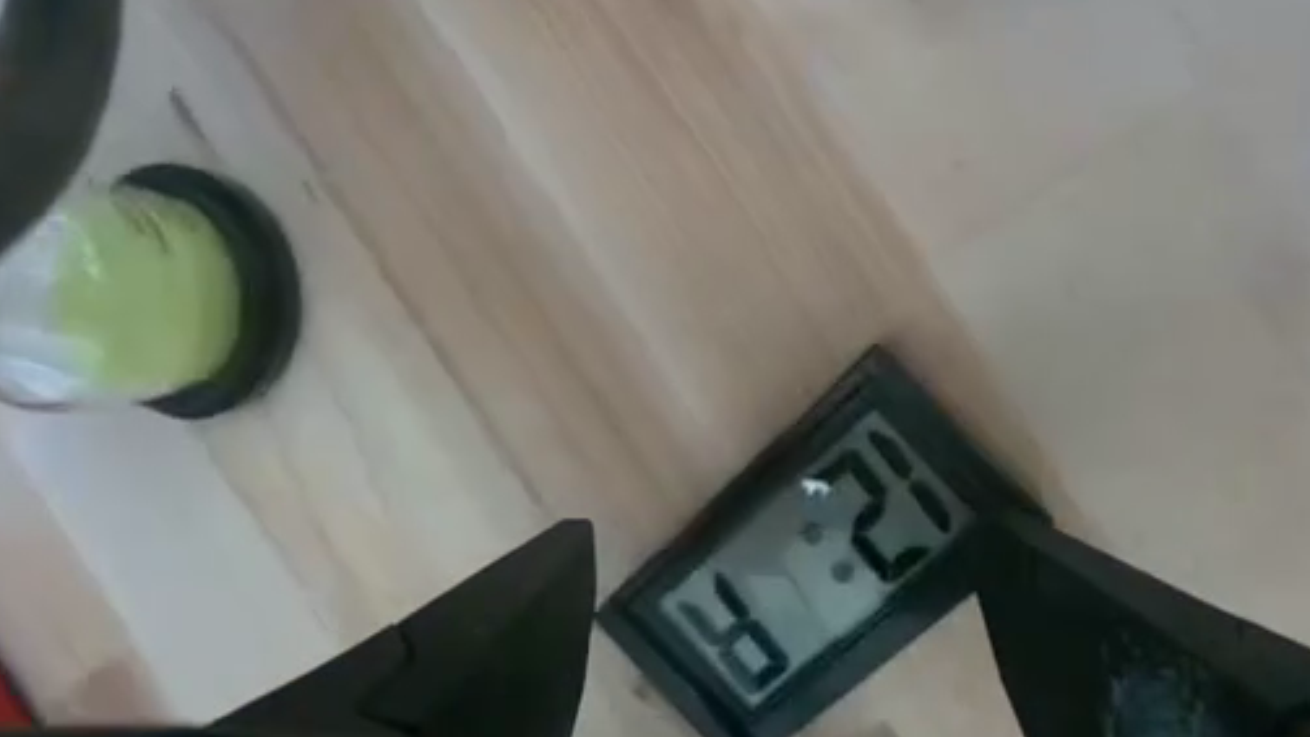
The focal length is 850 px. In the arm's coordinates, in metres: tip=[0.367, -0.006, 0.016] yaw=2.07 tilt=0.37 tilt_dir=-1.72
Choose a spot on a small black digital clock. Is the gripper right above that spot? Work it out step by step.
Small black digital clock: pixel (813, 571)
Where the gripper would land: (825, 511)
Gap right in the image: about -0.002 m
Gap up in the image: about -0.010 m
Image right, in the arm's axes = (cos(yaw), sin(yaw)) = (cos(2.07), sin(2.07)) = (-0.479, 0.878)
Image up, in the arm's axes = (-sin(yaw), cos(yaw)) = (-0.878, -0.479)
Move = gap right * image right + gap up * image up = -0.002 * (-0.479, 0.878) + (-0.010) * (-0.878, -0.479) = (0.010, 0.003) m
Target = tip + move = (0.367, -0.006) + (0.010, 0.003) = (0.377, -0.003) m
Length of the move = sqrt(0.010^2 + 0.003^2) = 0.010 m
Lined up (within 0.02 m)? 0.010 < 0.02, so yes
